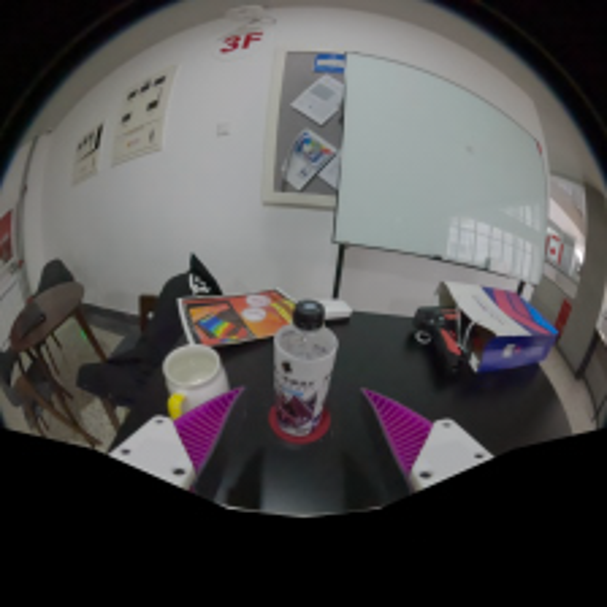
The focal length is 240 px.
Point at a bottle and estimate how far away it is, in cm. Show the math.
Pixel: (304, 350)
Endpoints: (275, 368), (331, 368)
Apparent size = 331 - 275 = 56 px
Physical size: about 5.9 cm
Depth = focal length * physical size / apparent size = 240 * 5.9 / 56 = 25.3 cm
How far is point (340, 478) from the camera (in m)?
0.236
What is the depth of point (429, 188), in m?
0.719
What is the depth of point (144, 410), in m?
0.281
